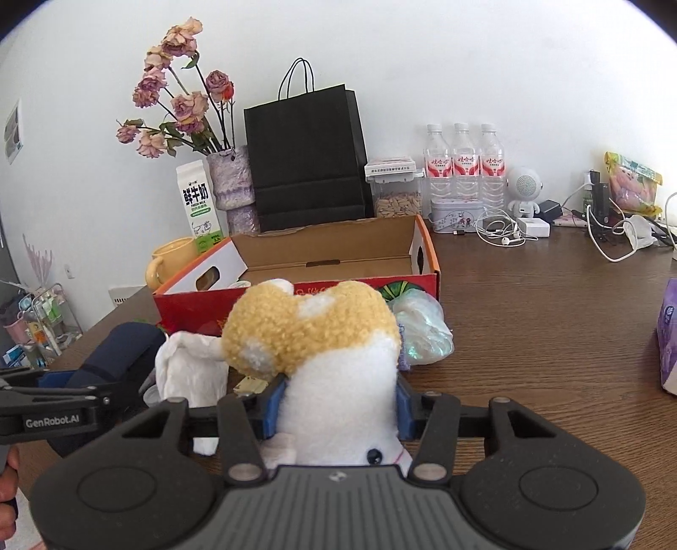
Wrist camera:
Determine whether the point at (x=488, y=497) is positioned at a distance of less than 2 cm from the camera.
no

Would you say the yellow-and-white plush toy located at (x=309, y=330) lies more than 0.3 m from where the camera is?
no

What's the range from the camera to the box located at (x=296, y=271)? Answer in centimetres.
Around 51.4 cm.

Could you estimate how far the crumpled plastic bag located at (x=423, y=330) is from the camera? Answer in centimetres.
Maybe 24.2 cm.

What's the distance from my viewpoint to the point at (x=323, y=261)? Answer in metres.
It's about 0.526 m away.

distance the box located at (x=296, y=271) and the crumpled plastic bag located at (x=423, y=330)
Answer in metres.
My estimate is 0.314 m.

